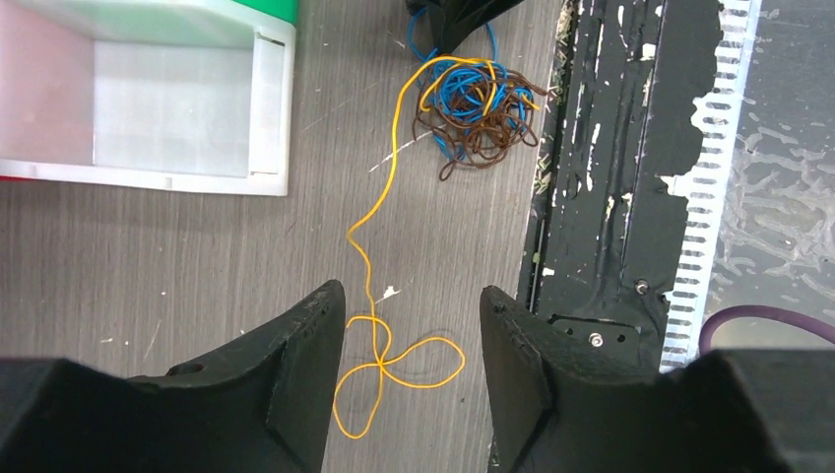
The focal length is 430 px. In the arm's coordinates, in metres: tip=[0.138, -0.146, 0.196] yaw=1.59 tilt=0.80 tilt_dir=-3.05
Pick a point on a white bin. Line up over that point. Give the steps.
White bin: at (146, 83)
Going straight down, the gripper lands at: (432, 244)
Offset right in the image ≈ -0.227 m
Offset up in the image ≈ 0.127 m
Image right, in the arm's axes = (cos(yaw), sin(yaw)) = (cos(1.59), sin(1.59)) = (-0.019, 1.000)
Image up, in the arm's axes = (-sin(yaw), cos(yaw)) = (-1.000, -0.019)
Move = offset right · image right + offset up · image up = -0.227 · (-0.019, 1.000) + 0.127 · (-1.000, -0.019) = (-0.123, -0.229) m
Goal = tip + move = (0.138, -0.146) + (-0.123, -0.229) = (0.015, -0.375) m
Length of the move = √((-0.123)² + (-0.229)²) = 0.260 m
Lined up before moving (within 0.02 m)? 0.260 ≥ 0.02, so no
